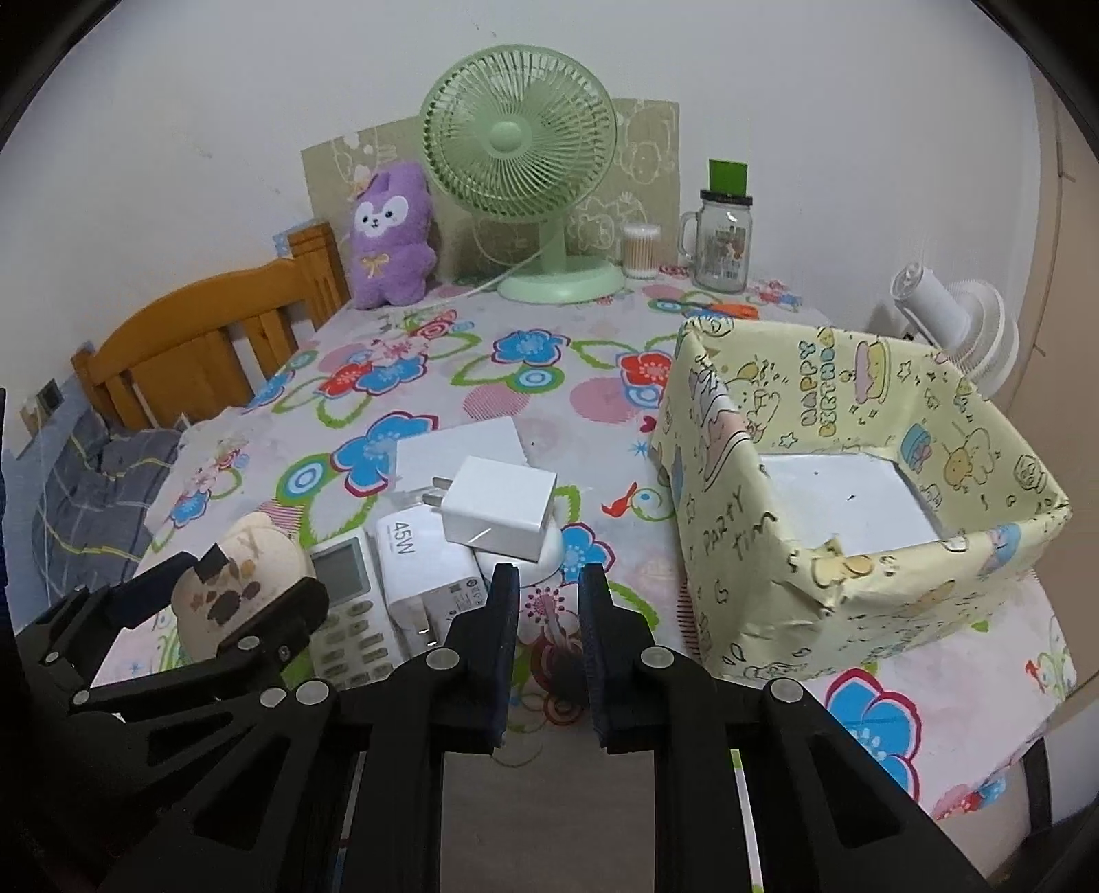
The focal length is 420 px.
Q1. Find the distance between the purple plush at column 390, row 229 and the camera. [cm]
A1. About 49.3 centimetres

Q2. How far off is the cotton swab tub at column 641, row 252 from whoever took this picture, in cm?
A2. About 53.8 centimetres

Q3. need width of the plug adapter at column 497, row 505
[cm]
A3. About 4.9 centimetres

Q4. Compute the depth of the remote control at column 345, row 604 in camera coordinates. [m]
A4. About 0.183 metres

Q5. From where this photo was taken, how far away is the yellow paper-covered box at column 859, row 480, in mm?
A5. About 227 millimetres

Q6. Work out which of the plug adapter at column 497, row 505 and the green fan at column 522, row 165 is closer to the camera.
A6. The plug adapter

